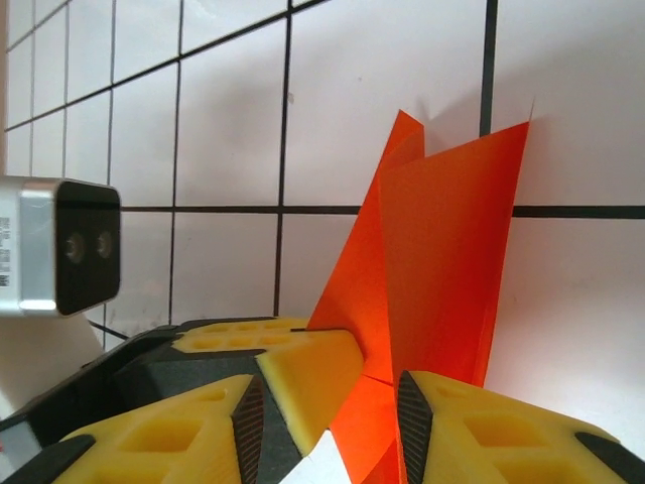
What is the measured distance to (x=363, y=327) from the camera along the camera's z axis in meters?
0.143

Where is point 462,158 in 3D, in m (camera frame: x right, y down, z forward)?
(0.042, -0.026, 0.119)

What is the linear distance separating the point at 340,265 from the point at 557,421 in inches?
3.37

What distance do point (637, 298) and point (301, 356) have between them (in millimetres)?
101

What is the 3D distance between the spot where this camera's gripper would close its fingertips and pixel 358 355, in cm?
4.9

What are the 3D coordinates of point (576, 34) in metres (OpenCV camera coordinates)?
(0.080, -0.066, 0.124)

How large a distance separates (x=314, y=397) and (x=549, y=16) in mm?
144

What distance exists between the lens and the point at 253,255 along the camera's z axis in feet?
0.710

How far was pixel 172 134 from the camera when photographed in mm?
266

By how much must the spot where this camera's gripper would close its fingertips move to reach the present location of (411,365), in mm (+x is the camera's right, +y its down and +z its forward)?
(24, 0, 22)

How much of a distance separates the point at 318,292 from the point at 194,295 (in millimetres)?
102

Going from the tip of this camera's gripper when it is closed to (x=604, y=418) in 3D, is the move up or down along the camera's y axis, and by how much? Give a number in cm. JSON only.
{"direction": "down", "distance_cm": 1.8}

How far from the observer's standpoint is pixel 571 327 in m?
0.125

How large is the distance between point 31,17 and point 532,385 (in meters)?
0.595

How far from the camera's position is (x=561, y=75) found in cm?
12.6

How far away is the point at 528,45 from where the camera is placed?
0.433 feet

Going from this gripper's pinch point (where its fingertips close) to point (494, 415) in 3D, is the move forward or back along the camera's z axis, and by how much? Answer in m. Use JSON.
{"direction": "back", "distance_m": 0.023}

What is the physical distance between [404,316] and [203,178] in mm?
176

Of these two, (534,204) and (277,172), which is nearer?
(534,204)

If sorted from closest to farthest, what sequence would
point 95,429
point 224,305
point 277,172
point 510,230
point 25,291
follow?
point 95,429
point 25,291
point 510,230
point 277,172
point 224,305

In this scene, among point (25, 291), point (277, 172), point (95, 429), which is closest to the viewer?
point (95, 429)

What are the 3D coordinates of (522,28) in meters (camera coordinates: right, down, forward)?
(0.068, -0.074, 0.133)

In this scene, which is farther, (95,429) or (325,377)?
(325,377)

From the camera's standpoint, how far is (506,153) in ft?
0.422

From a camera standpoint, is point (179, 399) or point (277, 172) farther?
point (277, 172)

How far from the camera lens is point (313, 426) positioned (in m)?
0.122

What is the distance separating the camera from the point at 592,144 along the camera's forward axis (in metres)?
0.121
